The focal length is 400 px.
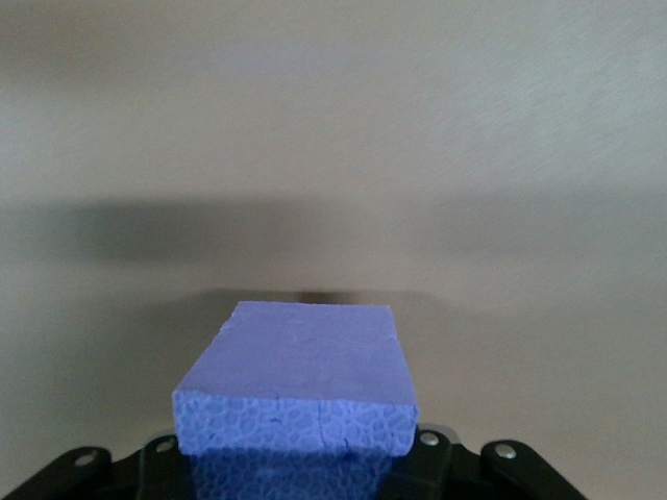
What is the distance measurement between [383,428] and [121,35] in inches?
7.35

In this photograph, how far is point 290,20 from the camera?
169mm

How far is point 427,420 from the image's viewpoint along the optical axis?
20.8 cm

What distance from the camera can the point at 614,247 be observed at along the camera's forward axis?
7.22 inches

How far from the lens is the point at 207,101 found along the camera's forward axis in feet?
0.58

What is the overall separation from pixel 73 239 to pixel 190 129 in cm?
8.0

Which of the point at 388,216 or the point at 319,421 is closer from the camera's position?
the point at 319,421

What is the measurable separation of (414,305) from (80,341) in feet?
0.56

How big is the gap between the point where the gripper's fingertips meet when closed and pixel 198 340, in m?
0.07

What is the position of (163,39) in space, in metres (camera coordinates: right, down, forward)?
(-0.074, -0.091, 0.171)

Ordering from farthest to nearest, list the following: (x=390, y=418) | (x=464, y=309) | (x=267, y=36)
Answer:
(x=464, y=309)
(x=267, y=36)
(x=390, y=418)

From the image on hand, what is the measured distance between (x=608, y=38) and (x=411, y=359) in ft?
0.54

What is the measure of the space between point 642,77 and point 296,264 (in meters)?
0.17

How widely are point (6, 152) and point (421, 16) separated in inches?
7.74

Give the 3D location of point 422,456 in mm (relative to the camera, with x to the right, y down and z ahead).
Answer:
(22, 53, 103)

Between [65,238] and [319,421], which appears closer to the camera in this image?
[319,421]

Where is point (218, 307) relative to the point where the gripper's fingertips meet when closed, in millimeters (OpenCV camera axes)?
(-47, -32, 36)

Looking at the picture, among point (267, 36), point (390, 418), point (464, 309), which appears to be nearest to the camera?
point (390, 418)

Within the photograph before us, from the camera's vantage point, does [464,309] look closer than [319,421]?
No

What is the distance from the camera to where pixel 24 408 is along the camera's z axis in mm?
218

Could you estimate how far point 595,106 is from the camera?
171mm

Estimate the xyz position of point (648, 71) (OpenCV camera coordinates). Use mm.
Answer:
(130, -75, 167)

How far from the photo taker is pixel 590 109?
171 mm

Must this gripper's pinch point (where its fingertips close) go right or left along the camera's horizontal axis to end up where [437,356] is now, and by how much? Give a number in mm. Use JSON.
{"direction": "right", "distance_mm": 61}

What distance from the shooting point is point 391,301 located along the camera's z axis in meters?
0.20

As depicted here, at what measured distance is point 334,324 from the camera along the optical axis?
14.0cm

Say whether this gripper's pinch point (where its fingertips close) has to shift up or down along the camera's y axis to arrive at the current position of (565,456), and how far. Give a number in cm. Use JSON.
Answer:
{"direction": "down", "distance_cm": 4.7}
